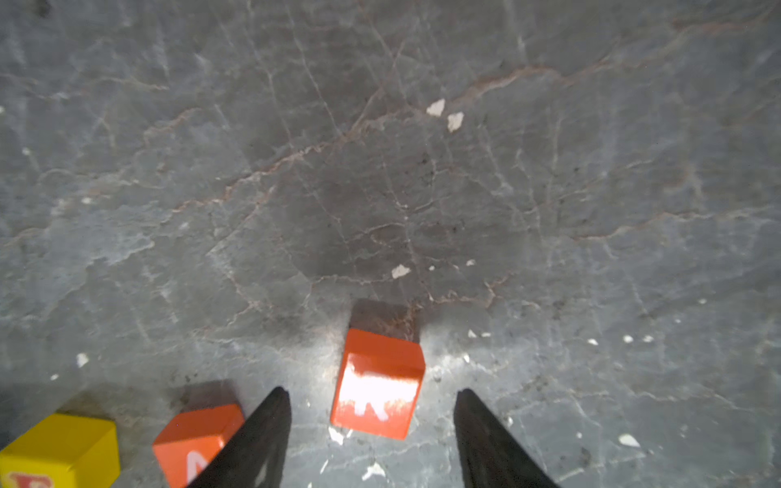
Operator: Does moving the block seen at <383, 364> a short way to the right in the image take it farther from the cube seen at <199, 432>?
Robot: Yes.
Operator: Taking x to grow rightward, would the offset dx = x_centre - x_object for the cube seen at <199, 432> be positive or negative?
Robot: Positive.
